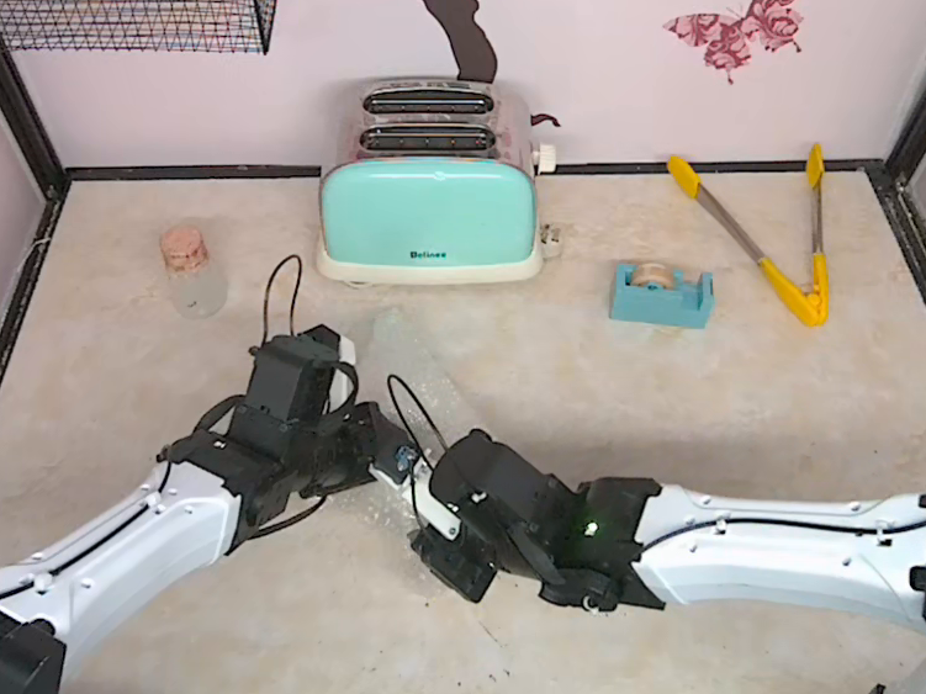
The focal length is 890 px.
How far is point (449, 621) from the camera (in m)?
0.85
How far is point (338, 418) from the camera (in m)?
0.80
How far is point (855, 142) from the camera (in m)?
1.25
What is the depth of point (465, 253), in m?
1.07
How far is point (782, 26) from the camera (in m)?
1.13
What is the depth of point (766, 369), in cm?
103.8
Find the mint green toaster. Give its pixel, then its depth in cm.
(439, 184), 99.1 cm
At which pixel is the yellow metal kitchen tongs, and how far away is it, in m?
(813, 303), 1.062 m
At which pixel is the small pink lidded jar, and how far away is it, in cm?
(197, 290), 106.8 cm
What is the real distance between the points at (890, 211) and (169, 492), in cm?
103.5
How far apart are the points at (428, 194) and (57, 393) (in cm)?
48.0
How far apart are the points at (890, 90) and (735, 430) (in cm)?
55.9
